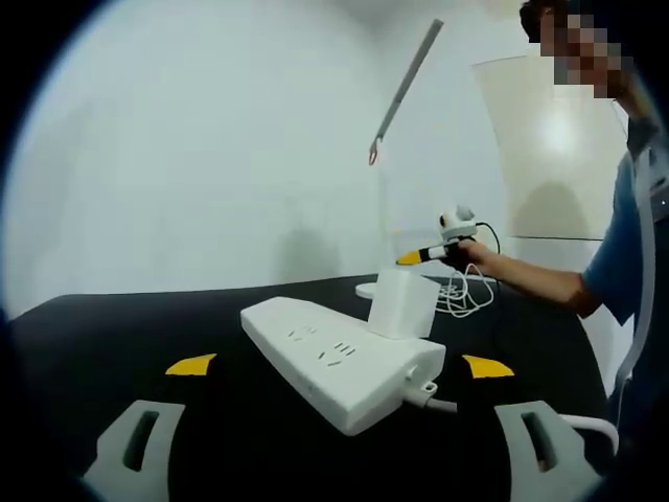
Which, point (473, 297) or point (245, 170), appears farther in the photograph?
point (245, 170)

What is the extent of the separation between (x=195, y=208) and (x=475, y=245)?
25.08 inches

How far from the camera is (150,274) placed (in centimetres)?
38.3

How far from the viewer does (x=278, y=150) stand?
598 millimetres

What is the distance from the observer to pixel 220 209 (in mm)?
501

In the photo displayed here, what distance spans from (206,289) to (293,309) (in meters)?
0.394

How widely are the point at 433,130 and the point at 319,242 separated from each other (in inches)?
25.45

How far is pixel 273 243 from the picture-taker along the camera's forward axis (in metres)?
0.610

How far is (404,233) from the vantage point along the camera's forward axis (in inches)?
35.14

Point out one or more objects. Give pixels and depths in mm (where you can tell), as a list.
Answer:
- table [125, 334]
- white power strip [335, 362]: 127 mm
- desk lamp [406, 80]

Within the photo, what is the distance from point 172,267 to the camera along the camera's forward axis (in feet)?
1.398

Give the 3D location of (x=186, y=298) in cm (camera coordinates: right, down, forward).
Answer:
(-30.6, 8.2, 36.1)

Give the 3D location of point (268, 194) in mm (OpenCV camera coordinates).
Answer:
(-203, -180, 588)

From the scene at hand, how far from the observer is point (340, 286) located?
581 mm

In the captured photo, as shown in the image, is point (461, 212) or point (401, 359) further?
point (461, 212)

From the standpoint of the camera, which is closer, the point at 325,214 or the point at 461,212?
the point at 461,212

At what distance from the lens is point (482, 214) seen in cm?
63.3

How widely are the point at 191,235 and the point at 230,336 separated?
358mm
